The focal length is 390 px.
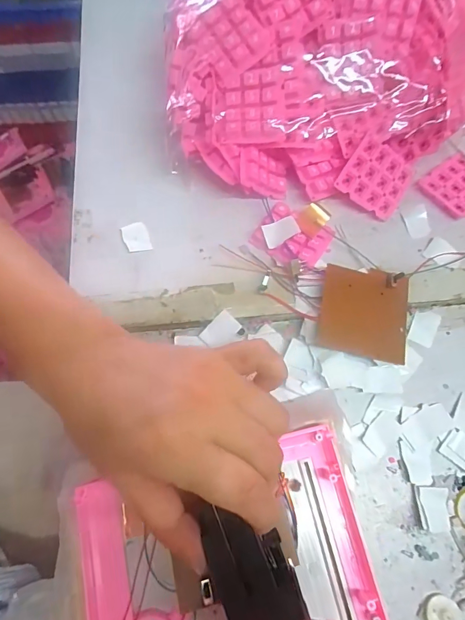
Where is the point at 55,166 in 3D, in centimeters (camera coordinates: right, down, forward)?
(-48.0, -39.1, 105.3)

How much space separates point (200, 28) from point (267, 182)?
0.129 meters

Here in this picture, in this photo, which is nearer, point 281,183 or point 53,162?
point 281,183

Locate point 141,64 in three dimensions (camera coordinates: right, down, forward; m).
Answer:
(-0.093, -0.253, 0.400)

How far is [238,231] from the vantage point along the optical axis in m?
0.333

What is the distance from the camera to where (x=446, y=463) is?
285 mm

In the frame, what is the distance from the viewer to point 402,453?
0.937 ft

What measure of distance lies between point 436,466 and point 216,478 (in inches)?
7.74

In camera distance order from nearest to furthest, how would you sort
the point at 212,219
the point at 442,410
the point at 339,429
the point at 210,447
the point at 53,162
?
the point at 210,447, the point at 339,429, the point at 442,410, the point at 212,219, the point at 53,162

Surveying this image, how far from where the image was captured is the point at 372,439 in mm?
290

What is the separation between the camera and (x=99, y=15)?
0.440m

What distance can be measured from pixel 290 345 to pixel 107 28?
410 millimetres

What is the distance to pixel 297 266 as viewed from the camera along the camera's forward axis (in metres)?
0.309

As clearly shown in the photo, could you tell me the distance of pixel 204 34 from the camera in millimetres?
306

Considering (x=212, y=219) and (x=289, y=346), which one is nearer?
(x=289, y=346)

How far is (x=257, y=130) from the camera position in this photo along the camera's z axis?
11.86 inches

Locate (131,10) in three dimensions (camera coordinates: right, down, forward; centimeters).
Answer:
(-11.5, -34.1, 44.2)

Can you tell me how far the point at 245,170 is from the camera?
312 millimetres

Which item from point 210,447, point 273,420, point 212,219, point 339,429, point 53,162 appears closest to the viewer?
point 210,447

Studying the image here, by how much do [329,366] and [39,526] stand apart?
0.266m

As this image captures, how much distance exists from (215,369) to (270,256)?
15.1cm

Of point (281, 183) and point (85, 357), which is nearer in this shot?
point (85, 357)

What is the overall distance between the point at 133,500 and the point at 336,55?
0.344 metres
